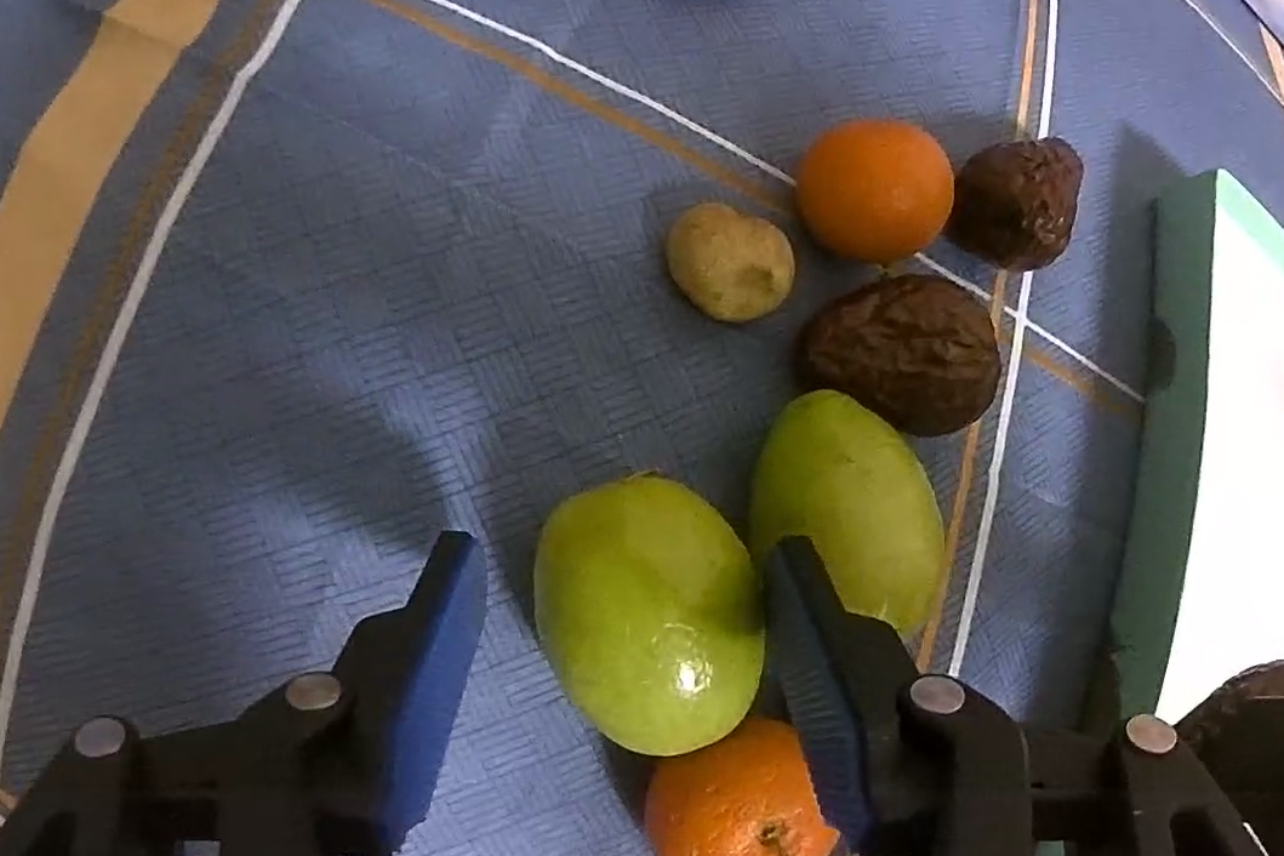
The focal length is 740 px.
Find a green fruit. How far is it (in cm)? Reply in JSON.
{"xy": [649, 587], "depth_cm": 11.0}
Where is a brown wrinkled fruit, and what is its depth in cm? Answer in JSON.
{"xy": [911, 346], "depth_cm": 14.2}
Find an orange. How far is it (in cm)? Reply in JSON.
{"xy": [878, 181], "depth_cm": 14.4}
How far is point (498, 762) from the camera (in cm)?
12.9
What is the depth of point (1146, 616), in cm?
15.4
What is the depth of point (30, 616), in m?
0.110
